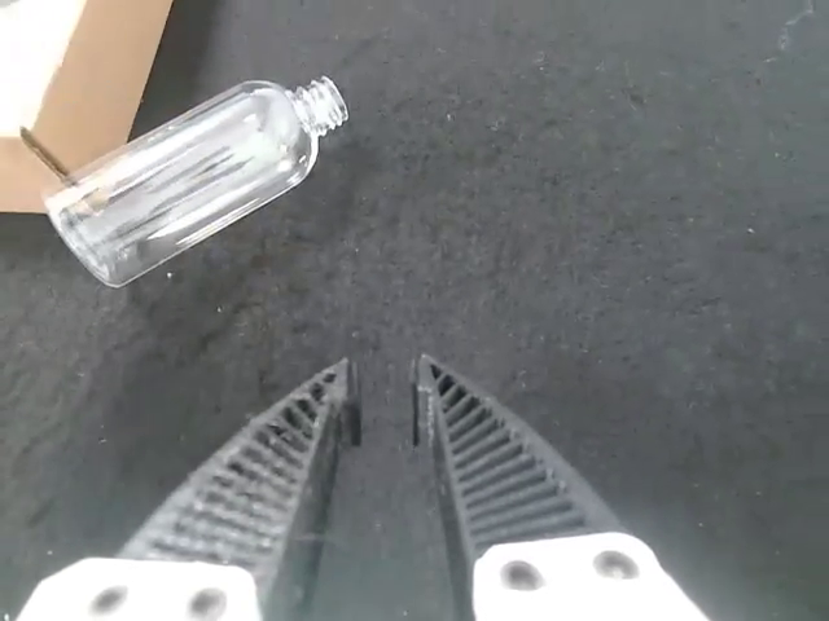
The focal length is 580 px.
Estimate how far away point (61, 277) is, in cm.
23.4
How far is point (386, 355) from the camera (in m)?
0.210
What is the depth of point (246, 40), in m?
0.279
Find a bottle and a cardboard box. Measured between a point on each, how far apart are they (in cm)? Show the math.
Bottle: at (183, 181), depth ~ 20.8 cm
Cardboard box: at (75, 57), depth ~ 22.1 cm
Difference in the image plane ~ 6.8 cm
Depth difference = 22.1 - 20.8 = 1.3 cm
Distance = sqrt(difference in the image plane**2 + depth difference**2) = sqrt(6.8**2 + 1.3**2) = 6.9 cm
